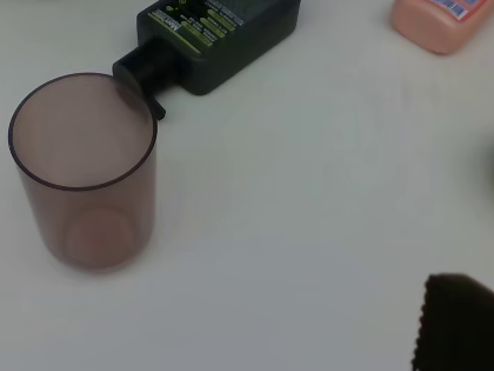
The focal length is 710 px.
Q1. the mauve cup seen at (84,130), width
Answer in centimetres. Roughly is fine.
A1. Just about 6 centimetres.

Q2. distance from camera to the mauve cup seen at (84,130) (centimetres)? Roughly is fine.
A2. About 38 centimetres.

